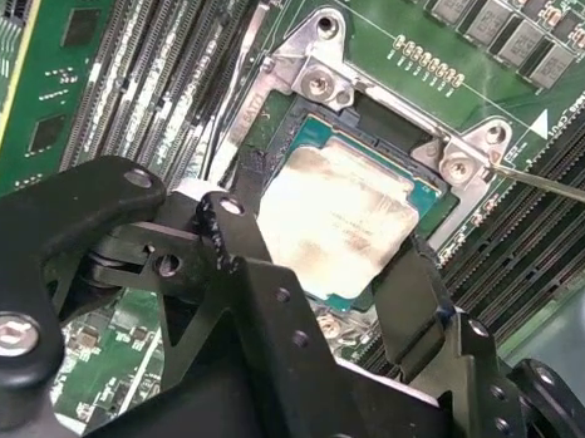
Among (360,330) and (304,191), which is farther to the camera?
(360,330)

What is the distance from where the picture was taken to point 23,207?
0.265ft

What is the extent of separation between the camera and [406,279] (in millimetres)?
140

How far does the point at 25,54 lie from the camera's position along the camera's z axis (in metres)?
0.105

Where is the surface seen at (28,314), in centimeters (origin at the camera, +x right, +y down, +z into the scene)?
(-3.4, 1.2, 6.3)

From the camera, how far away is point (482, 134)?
14.1 cm

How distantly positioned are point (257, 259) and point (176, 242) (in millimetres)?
19

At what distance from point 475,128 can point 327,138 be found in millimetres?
42

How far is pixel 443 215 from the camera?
0.505 ft

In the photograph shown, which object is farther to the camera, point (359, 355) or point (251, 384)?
point (359, 355)

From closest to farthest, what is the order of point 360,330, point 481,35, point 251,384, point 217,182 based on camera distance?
1. point 251,384
2. point 481,35
3. point 217,182
4. point 360,330

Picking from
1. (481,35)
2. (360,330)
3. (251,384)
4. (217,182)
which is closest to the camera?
(251,384)

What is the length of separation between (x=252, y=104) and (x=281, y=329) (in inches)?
3.14

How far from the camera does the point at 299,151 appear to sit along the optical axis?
138mm

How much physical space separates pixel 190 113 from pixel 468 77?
0.077 m

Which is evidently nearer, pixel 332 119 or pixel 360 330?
pixel 332 119

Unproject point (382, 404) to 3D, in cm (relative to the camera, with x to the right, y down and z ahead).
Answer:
(1.5, 3.1, 8.2)

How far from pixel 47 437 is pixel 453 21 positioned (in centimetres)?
12.4

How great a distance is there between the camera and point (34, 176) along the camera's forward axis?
13.7 centimetres

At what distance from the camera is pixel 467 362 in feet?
0.317

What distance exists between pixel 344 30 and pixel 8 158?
89mm

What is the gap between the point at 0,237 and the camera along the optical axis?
0.072m

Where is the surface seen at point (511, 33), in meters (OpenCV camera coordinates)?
(0.055, -0.047, 0.127)
